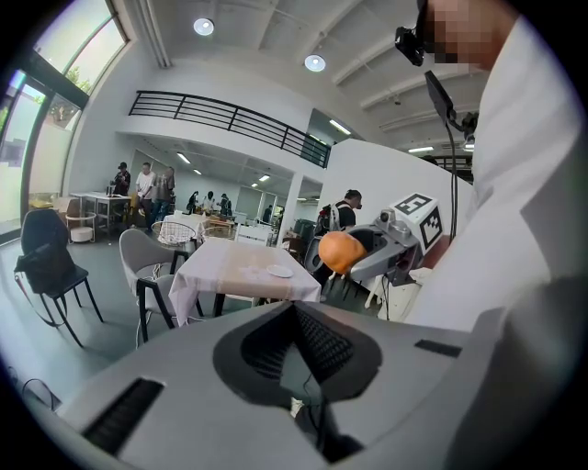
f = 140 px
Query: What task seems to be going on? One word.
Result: Grasping
Query: how far away is the spot at pixel 380,262 from the camera in this shot
Give it in centimeters.
Result: Around 16.6 cm.
Query: Who is nearer to the camera, the spot at pixel 240,164 or the spot at pixel 279,295?
Result: The spot at pixel 279,295.
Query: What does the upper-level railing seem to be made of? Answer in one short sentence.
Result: It seems to be made of dark metal.
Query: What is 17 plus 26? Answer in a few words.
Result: It's 43
Query: Can you tell how far the spot at 336,251 is from the camera in centimeters?
Result: Around 18.6 cm.
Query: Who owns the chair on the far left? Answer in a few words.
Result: Can't tell from the photo
Query: depth of the spot at pixel 247,166
Give it in centimeters.
Result: Around 410.0 cm.
